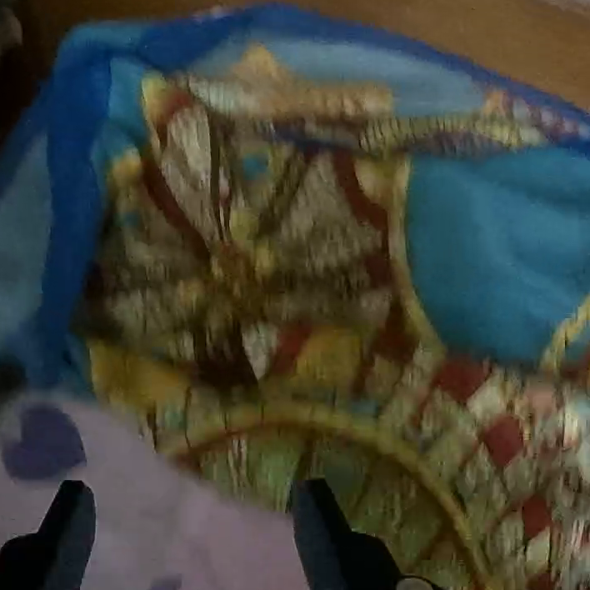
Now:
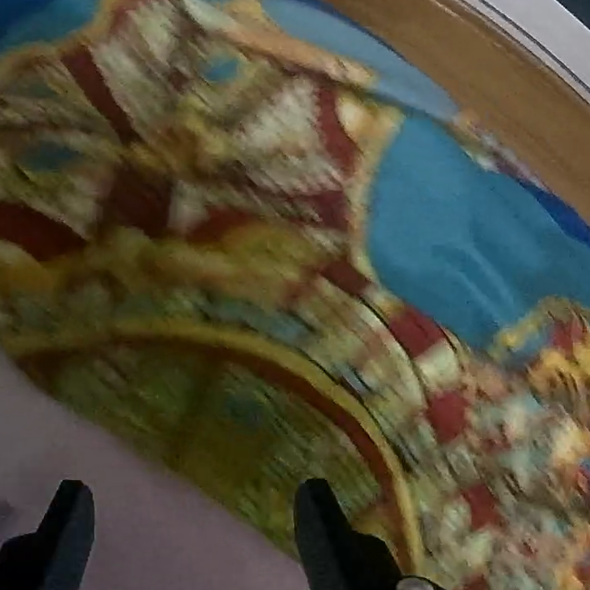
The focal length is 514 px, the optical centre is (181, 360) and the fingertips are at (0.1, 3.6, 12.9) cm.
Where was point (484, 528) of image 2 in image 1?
[543, 532]
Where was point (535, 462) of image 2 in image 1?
out of view
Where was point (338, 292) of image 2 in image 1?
[390, 367]
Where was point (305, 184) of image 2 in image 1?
[349, 252]
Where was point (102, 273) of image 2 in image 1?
[212, 385]
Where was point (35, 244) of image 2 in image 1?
[163, 372]
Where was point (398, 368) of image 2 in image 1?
[450, 416]
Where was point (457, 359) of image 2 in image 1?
[502, 392]
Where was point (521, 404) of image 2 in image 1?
[574, 409]
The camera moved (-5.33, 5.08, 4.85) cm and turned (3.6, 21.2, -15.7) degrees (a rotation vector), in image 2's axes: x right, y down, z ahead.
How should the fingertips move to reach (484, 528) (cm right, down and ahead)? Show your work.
Match in image 1: (543, 532)
Lens distortion: too large to triangulate
Depth ≈ 15.8 cm
Right of the camera ≈ 11.1 cm
Down from the camera ≈ 6.2 cm
From the fingertips = (right, down, depth) - fingertips = (11.1, 6.2, 15.8) - (0.1, 3.6, 12.9) = (11.0, 2.6, 2.9) cm
If I closed now, would that point be between the fingertips? no
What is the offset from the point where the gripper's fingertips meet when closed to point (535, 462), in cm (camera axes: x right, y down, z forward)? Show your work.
Match in image 1: out of view, so can't triangulate
Depth ≈ 17.3 cm
Right of the camera ≈ 14.7 cm
Down from the camera ≈ 4.2 cm
From the fingertips = (right, down, depth) - fingertips = (14.7, 4.2, 17.3) - (0.1, 3.6, 12.9) = (14.6, 0.6, 4.4) cm
If I closed now, would that point be between the fingertips? no
